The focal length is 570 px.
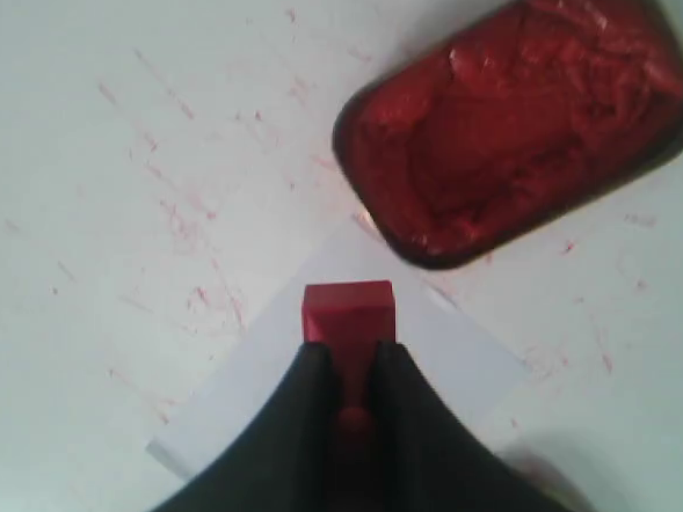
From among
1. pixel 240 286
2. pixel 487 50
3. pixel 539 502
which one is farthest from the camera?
pixel 240 286

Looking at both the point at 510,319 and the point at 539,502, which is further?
the point at 510,319

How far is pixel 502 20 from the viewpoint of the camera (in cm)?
21.8

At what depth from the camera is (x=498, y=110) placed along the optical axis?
23.5 cm

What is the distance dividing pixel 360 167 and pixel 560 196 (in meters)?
0.08

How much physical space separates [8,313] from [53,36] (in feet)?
0.43

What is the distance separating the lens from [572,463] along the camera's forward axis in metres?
0.27

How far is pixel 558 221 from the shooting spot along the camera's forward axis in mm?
248

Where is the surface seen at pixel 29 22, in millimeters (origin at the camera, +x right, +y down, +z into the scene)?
(-136, -102, 249)

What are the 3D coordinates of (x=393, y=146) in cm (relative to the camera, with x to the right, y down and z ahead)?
(2.1, -4.5, 23.2)

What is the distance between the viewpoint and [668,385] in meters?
0.26

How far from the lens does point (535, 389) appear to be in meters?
0.26

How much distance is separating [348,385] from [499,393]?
0.567ft

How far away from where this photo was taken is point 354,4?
235 mm

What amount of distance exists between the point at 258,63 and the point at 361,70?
1.75 inches

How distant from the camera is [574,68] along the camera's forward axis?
0.23 m

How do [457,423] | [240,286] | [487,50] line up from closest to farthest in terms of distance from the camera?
[457,423]
[487,50]
[240,286]

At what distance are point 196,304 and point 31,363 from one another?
0.291 ft

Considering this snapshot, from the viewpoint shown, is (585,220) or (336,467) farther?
(585,220)

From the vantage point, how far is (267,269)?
26.2 centimetres

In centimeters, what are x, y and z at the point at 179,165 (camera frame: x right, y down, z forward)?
(-7.3, -4.1, 25.5)

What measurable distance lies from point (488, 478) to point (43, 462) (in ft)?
0.95

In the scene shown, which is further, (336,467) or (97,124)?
(97,124)
